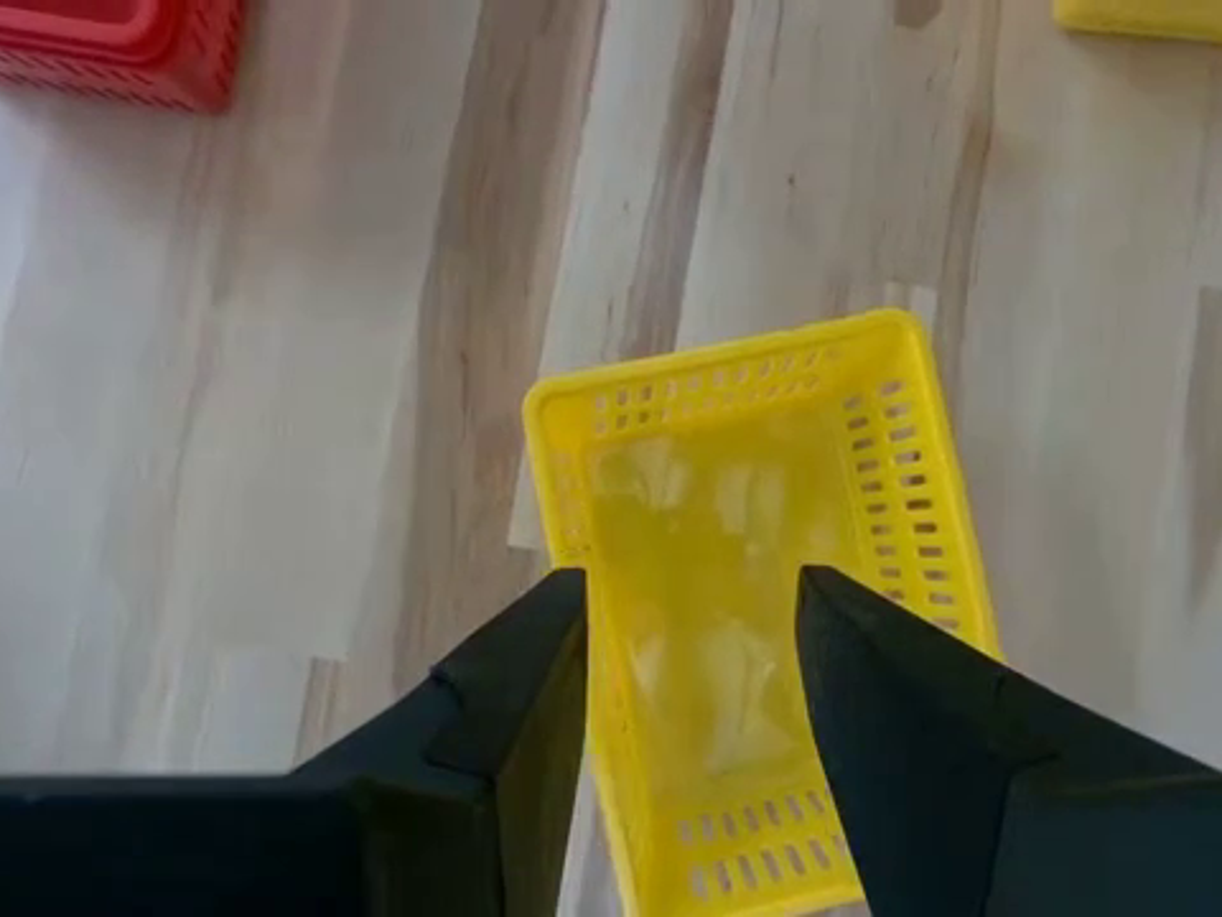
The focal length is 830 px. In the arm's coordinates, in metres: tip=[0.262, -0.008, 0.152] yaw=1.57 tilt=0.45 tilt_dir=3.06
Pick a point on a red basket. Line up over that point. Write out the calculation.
Red basket: at (143, 52)
Spot straight below the gripper: (640, 570)
Error right in the image ≈ -0.136 m
Error up in the image ≈ 0.139 m
Image right, in the arm's axes = (cos(yaw), sin(yaw)) = (cos(1.57), sin(1.57)) = (0.001, 1.000)
Image up, in the arm's axes = (-sin(yaw), cos(yaw)) = (-1.000, 0.001)
Move = error right · image right + error up · image up = -0.136 · (0.001, 1.000) + 0.139 · (-1.000, 0.001) = (-0.139, -0.136) m
Target = tip + move = (0.262, -0.008) + (-0.139, -0.136) = (0.123, -0.144) m
Length of the move = √((-0.139)² + (-0.136)²) = 0.194 m
Already lined up (within 0.02 m)? 0.194 ≥ 0.02, so no
